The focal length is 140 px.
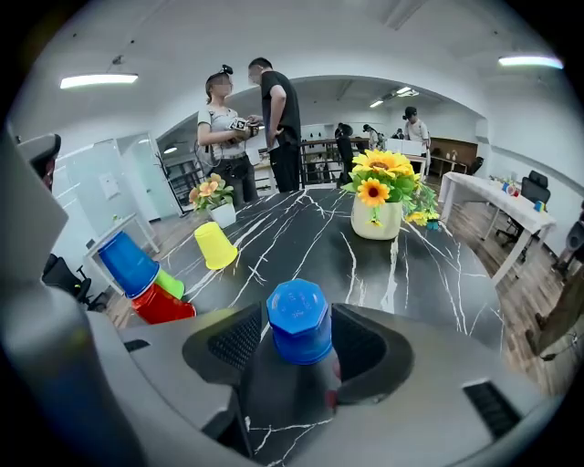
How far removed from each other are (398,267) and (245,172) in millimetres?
1251

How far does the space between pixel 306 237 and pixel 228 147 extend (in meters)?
1.069

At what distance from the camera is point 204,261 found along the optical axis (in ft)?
0.939

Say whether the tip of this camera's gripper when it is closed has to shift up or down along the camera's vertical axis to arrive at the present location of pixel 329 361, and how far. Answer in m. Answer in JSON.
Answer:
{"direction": "down", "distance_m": 0.087}

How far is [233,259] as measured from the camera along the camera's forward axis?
0.277 m

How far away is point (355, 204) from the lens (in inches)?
11.22

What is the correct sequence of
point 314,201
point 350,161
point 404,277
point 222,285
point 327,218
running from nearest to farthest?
point 404,277
point 222,285
point 327,218
point 314,201
point 350,161

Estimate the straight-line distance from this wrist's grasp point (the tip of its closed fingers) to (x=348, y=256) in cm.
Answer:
17.7

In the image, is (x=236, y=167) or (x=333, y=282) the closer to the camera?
(x=333, y=282)

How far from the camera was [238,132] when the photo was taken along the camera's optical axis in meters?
0.815

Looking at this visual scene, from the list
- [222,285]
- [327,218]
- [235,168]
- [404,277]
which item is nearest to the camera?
[404,277]

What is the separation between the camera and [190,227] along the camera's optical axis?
2.248 m

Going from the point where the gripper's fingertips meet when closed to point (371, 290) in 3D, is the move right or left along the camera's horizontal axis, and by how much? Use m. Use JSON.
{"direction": "right", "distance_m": 0.122}

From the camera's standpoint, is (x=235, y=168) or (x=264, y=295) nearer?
(x=264, y=295)

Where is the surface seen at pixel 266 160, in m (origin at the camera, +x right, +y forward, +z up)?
(-0.399, 1.765, 1.067)

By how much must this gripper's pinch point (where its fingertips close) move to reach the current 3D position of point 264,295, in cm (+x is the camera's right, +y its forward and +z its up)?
(-4.2, 9.8, -3.8)

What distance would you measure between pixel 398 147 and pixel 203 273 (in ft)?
9.952

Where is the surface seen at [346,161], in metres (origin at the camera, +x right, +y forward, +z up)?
(0.737, 1.785, 1.090)

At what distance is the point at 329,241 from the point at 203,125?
117.8cm

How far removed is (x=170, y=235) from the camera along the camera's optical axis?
2.118m

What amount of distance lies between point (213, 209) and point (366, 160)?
1.289 ft

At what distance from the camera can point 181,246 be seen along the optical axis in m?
0.353

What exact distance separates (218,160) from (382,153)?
1.140m

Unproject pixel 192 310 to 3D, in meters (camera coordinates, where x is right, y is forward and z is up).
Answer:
(-0.168, 0.177, -0.120)

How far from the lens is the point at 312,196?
52.0 centimetres

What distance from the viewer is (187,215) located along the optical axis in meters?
2.862

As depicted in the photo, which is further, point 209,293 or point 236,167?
point 236,167
